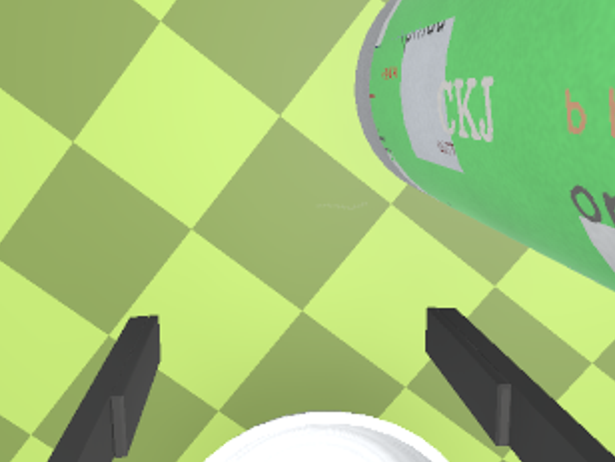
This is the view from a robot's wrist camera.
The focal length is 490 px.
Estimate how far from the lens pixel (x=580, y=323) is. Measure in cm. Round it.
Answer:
It's roughly 15 centimetres from the lens.
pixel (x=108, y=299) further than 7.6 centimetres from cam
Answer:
yes
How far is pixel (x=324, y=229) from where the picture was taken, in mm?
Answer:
Around 133 millimetres.
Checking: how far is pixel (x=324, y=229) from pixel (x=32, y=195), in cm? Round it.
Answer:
8 centimetres
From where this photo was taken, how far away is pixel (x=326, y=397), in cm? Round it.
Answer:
Its depth is about 15 centimetres.
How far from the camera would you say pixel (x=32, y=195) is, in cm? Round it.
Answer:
12 centimetres or so.
